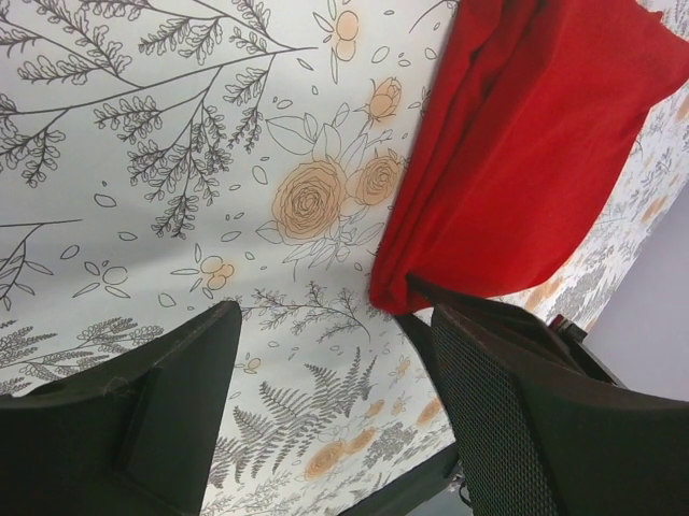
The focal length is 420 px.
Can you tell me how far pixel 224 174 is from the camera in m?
0.157

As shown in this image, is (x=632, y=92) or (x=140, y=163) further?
(x=632, y=92)

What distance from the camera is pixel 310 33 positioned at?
0.150 metres

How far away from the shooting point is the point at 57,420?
0.055 m

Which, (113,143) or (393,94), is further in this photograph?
(393,94)

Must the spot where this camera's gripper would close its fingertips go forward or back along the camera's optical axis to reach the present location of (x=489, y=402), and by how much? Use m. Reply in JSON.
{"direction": "back", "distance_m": 0.057}

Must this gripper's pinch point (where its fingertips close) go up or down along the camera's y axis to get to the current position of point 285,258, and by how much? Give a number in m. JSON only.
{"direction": "up", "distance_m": 0.020}

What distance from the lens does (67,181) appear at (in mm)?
126

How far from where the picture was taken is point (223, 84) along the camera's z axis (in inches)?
5.51

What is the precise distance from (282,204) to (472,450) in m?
0.120

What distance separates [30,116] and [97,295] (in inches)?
2.50

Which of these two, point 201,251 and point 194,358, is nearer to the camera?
point 194,358

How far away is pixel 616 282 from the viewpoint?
701 millimetres

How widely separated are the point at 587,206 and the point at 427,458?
35.8 centimetres

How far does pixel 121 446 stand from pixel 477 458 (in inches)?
3.06

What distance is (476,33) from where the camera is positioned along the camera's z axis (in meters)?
0.193

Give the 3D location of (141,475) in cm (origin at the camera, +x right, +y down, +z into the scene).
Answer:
(-3.6, 4.0, 7.8)

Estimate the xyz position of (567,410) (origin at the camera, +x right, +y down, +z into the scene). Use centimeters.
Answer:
(3.4, 2.2, 6.2)

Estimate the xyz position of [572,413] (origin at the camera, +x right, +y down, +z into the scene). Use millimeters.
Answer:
(34, 22, 60)

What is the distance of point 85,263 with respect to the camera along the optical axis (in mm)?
142

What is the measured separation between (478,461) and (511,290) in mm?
254

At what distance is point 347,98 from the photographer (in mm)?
174

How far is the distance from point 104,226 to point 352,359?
0.609 ft

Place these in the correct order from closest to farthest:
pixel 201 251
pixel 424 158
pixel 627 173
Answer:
1. pixel 201 251
2. pixel 424 158
3. pixel 627 173

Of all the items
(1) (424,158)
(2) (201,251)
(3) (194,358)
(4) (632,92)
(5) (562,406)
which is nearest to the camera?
(5) (562,406)

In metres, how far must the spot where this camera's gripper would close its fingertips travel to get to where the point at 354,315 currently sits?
0.111

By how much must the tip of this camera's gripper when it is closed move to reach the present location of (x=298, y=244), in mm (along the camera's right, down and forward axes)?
(-16, -26, 50)
